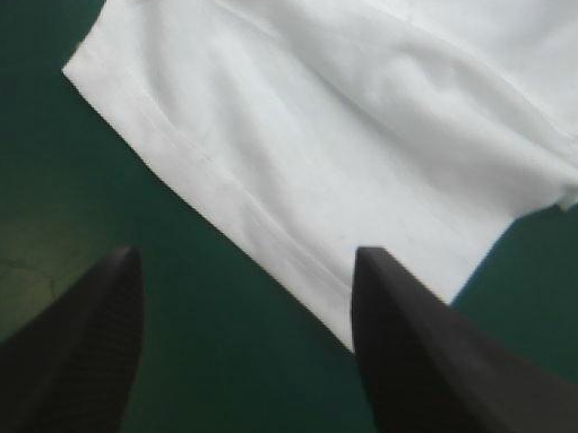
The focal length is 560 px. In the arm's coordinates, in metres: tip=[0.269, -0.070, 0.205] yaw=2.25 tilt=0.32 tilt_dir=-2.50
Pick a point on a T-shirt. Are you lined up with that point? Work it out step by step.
T-shirt: at (343, 123)
Where the gripper would land: (246, 202)
Offset right in the picture: about 0.041 m
Offset up in the picture: about 0.032 m
Picture right, in the arm's axes = (cos(yaw), sin(yaw)) = (cos(2.25), sin(2.25)) = (-0.628, 0.778)
Picture up, in the arm's axes = (-sin(yaw), cos(yaw)) = (-0.778, -0.628)
Move = offset right * picture right + offset up * picture up = 0.041 * (-0.628, 0.778) + 0.032 * (-0.778, -0.628) = (-0.051, 0.012) m
Goal = tip + move = (0.269, -0.070) + (-0.051, 0.012) = (0.218, -0.058) m
Length of the move = sqrt((-0.051)^2 + 0.012^2) = 0.052 m
Lined up (within 0.02 m)? 0.052 >= 0.02, so no
